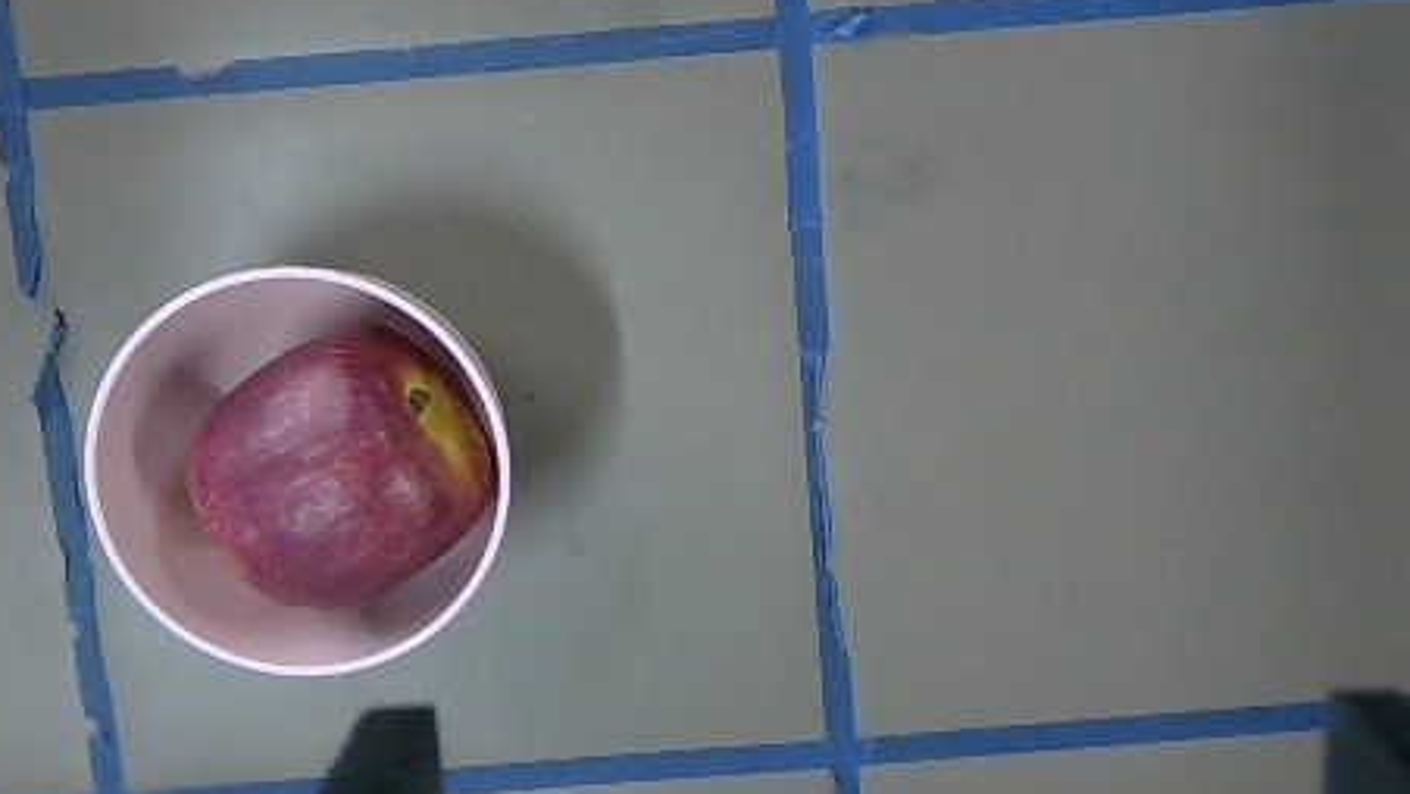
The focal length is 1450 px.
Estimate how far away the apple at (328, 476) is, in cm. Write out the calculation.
Actual size: about 7.8 cm
Edges: (223, 547), (458, 391)
Size in pixels = sqrt((458 - 223)^2 + (547 - 391)^2) = 282 px
Distance from the camera = focal length * actual size / size in pixels = 1450 * 7.8 / 282 = 40.1 cm
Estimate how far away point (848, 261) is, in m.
0.456
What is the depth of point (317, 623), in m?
0.434
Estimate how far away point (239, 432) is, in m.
0.412
